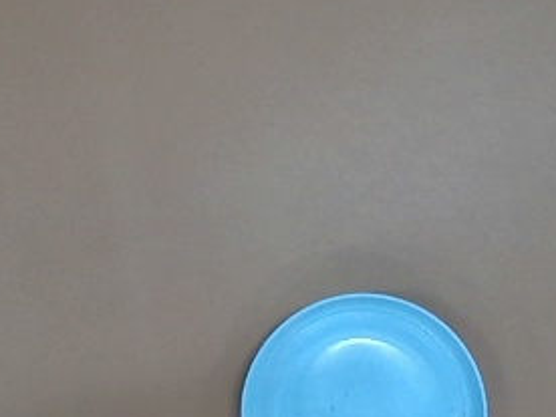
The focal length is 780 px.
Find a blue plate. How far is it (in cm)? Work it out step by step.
Position in the image: (363, 405)
Edges: (242, 415), (486, 415)
Span in pixels = 486 − 242 = 244 px
Actual span ≈ 19.6 cm
Distance from the camera = focal length × actual span ÷ span in pixels = 780 × 19.6 ÷ 244 = 62.7 cm
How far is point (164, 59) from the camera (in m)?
0.667
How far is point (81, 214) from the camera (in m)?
0.666
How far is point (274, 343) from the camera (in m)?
0.635
